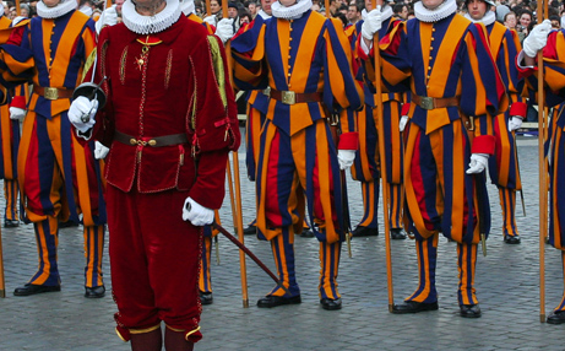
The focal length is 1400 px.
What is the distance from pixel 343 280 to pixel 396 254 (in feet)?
4.32

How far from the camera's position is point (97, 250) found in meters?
9.23

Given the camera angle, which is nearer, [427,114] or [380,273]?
[427,114]

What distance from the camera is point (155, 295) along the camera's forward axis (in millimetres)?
6123

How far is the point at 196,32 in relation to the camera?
609cm

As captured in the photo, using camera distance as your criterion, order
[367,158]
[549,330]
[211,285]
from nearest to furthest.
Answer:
[549,330] < [211,285] < [367,158]

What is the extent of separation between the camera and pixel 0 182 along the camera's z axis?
49.5 ft

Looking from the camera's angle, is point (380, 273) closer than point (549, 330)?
No

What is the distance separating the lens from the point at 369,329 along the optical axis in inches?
320

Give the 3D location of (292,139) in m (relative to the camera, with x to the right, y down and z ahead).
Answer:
(0.06, -0.22, 8.62)

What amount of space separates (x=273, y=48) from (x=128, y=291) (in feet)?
9.80

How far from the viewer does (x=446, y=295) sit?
30.3ft

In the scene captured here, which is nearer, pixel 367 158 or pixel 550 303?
pixel 550 303

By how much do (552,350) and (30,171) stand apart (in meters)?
3.60

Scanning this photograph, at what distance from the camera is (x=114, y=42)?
617 cm

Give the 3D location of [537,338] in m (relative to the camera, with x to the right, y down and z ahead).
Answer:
(1.42, 0.90, 7.83)

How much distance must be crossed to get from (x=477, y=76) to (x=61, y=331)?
2872 mm

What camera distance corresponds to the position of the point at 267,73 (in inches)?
349

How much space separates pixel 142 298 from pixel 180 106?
854 mm

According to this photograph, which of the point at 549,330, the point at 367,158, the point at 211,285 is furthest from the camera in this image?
the point at 367,158

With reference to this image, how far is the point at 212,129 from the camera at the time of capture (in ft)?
19.9

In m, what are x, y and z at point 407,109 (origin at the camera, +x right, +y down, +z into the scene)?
(0.79, -0.41, 8.82)

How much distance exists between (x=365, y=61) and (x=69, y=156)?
6.62 feet
